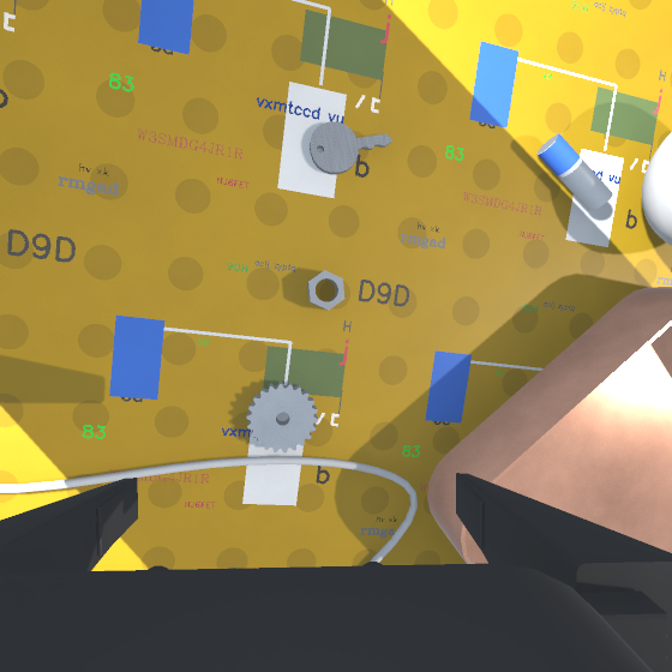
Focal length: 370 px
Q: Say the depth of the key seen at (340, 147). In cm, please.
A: About 20.3cm
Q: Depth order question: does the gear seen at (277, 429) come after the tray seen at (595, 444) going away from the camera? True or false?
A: False
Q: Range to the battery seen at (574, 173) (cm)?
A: About 21.7cm
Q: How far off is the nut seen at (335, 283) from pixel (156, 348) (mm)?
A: About 104mm
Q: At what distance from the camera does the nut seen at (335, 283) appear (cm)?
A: About 20.5cm
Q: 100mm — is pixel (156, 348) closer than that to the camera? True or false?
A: False
